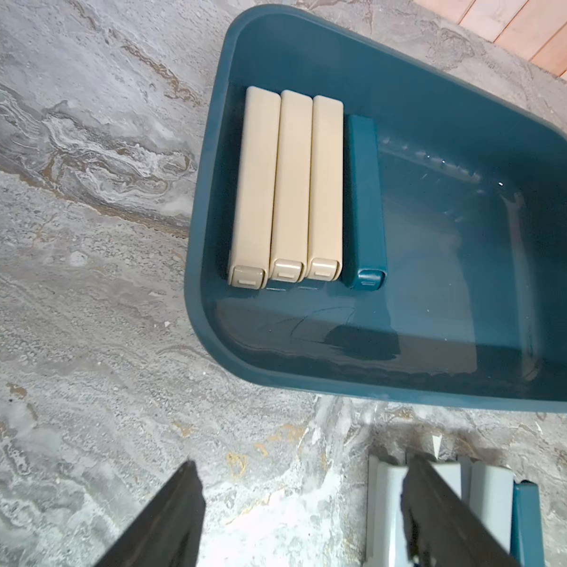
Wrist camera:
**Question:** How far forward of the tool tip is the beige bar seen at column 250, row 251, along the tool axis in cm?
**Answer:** 14.1 centimetres

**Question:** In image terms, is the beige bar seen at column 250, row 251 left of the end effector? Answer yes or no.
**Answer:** Yes

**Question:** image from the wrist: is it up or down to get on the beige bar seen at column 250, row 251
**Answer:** Up

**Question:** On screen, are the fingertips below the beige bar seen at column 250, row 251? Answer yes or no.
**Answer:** Yes

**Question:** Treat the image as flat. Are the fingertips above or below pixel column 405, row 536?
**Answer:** Above

